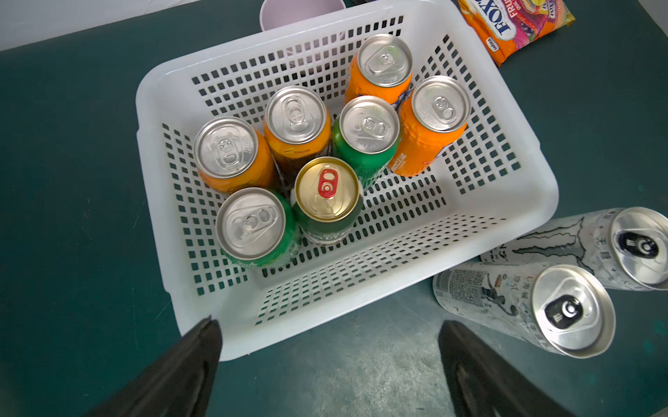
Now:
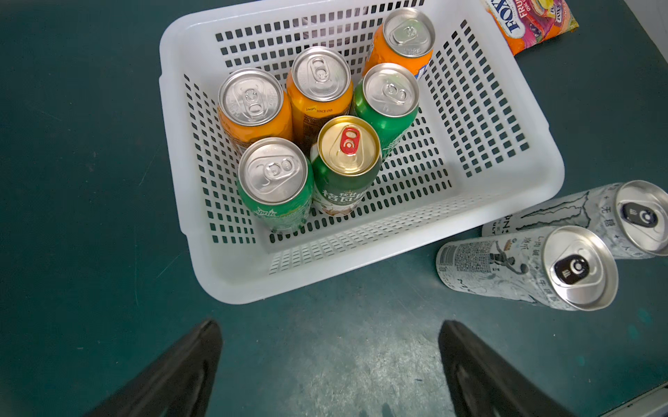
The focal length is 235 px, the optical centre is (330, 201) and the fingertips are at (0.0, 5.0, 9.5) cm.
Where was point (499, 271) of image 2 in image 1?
[491, 308]
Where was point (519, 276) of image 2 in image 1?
[510, 317]
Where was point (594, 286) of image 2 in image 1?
[589, 329]
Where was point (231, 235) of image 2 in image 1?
[219, 281]
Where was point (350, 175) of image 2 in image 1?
[329, 220]
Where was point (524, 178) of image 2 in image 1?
[517, 200]
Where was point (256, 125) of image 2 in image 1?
[232, 176]
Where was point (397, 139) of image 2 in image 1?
[380, 170]
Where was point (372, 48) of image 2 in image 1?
[350, 76]
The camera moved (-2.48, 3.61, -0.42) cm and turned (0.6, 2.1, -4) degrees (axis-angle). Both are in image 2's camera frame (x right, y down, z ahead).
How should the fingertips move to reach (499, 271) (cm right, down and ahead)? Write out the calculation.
Match in image 1: (491, 308)
Lens distortion: small
With the camera's turn undone = (491, 308) rotated by (-0.6, -2.1, 4) degrees = (472, 319)
Parallax in y = 319 - 271 = 48 px
Pixels from centre = 319 - 201 = 118 px
Depth = (focal length * move down - pixels from centre * move ahead) / parallax = (235 * 3.61 - 118 * (-0.42)) / 48 = (848.35 - (-49.56)) / 48 = 897.91 / 48 = 18.7 cm
Right of the camera ≈ 13.5 cm
Down from the camera ≈ 5.3 cm
Offset = (right, down, depth) - fingertips = (13.5, 5.3, 18.7) - (0.0, 5.0, 9.5) = (13.5, 0.3, 9.2) cm
Would closing now pinch that exact spot? no
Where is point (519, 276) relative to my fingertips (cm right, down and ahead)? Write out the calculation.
Match in image 1: (510, 317)
Lens distortion: small
With the camera's turn undone = (510, 317) rotated by (-0.6, -2.1, 4) degrees = (489, 329)
Parallax in y = 329 - 276 = 53 px
Pixels from centre = 329 - 201 = 128 px
Depth = (focal length * move down - pixels from centre * move ahead) / parallax = (235 * 3.61 - 128 * (-0.42)) / 53 = (848.35 - (-53.76)) / 53 = 902.11 / 53 = 17.0 cm
Right of the camera ≈ 13.8 cm
Down from the camera ≈ 5.1 cm
Offset = (right, down, depth) - fingertips = (13.8, 5.1, 17.0) - (0.0, 5.0, 9.5) = (13.8, 0.1, 7.5) cm
Would closing now pinch that exact spot? no
